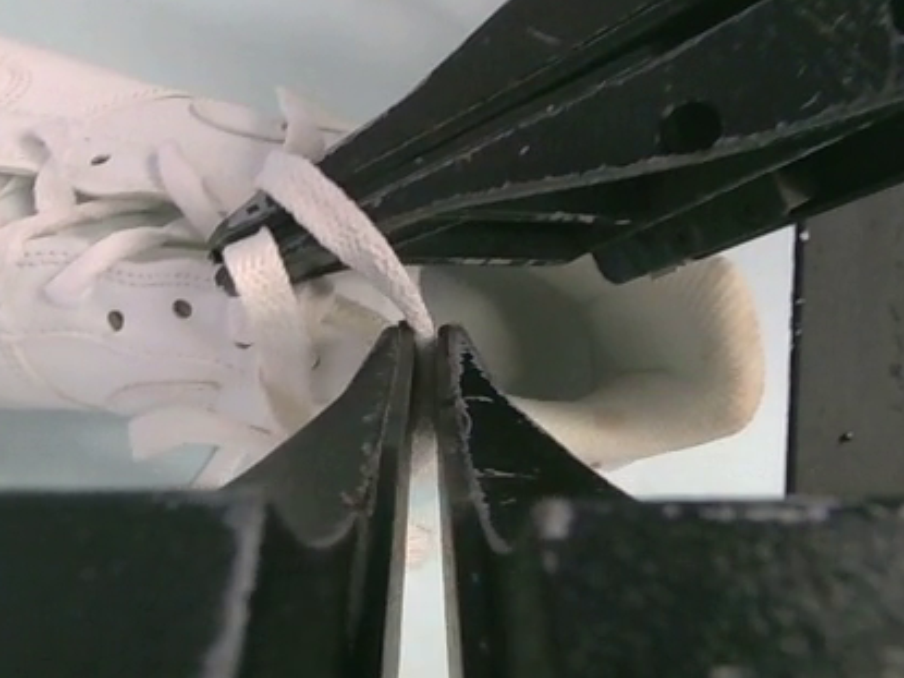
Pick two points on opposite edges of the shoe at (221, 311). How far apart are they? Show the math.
True size ≈ 7.6 cm
Opposite edges: (195, 443), (260, 116)
Apparent size = √((260 - 195)² + (443 - 116)²) = 333 px
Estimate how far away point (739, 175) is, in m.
0.147
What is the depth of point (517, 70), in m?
0.131
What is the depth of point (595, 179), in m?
0.131
